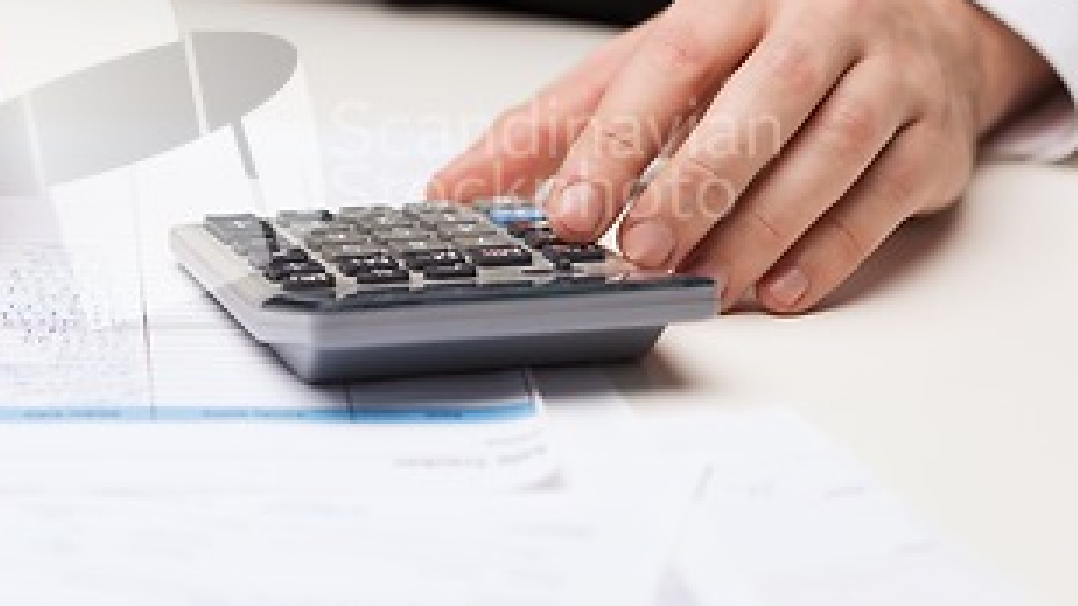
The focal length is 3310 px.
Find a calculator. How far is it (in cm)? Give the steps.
Location: (432, 292)
Edges: (180, 257), (712, 306)
Apparent size = √((712 − 180)² + (306 − 257)²) = 534 px
Physical size ≈ 12.5 cm
Depth = focal length × physical size / apparent size = 3310 × 12.5 / 534 = 77.5 cm
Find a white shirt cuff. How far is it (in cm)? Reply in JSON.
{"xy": [1023, 12], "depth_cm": 96.5}
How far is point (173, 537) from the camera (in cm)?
69.3
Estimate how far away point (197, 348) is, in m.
0.787
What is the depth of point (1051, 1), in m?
0.971
